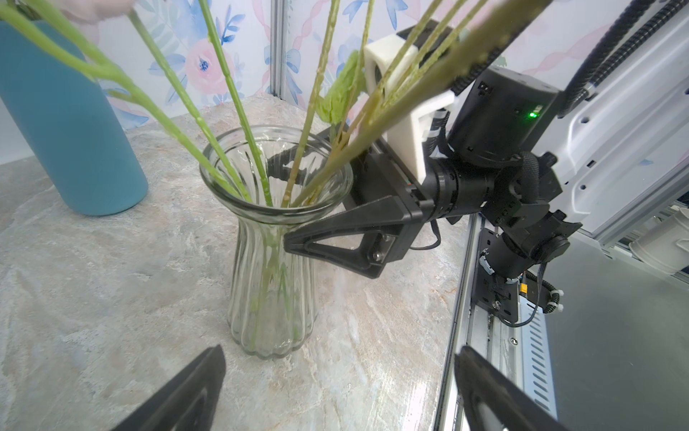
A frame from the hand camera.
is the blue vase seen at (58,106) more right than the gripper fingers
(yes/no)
no
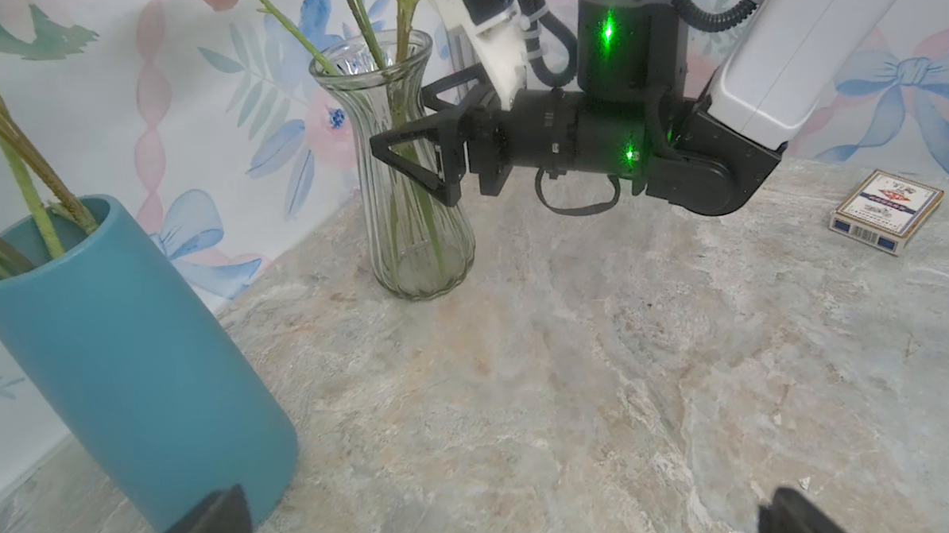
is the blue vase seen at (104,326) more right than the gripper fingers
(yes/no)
no
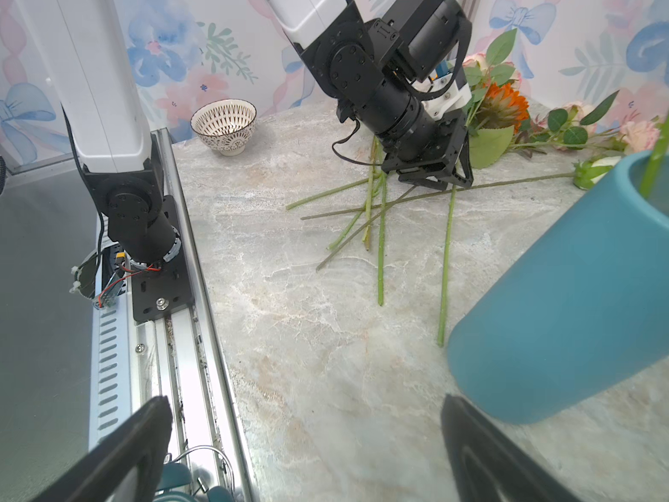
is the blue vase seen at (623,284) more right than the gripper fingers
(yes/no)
yes
